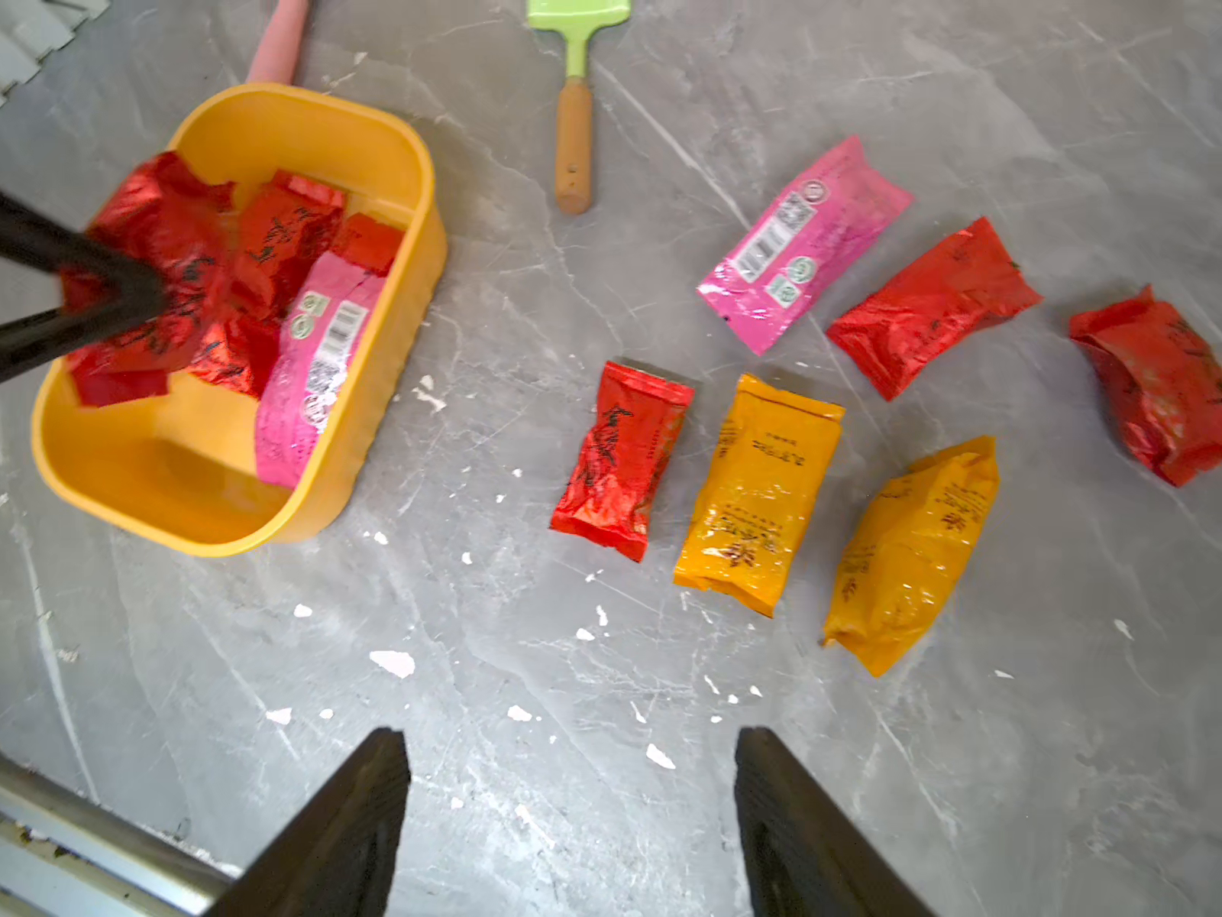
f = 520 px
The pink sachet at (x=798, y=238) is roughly 5.6 cm across.
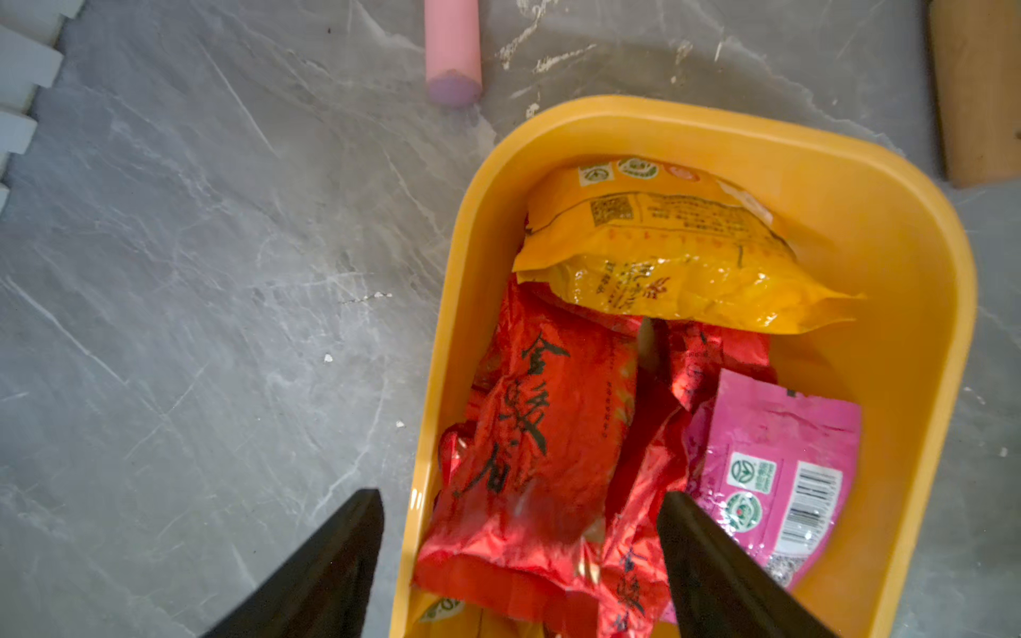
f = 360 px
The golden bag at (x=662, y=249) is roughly 5.0 cm across.
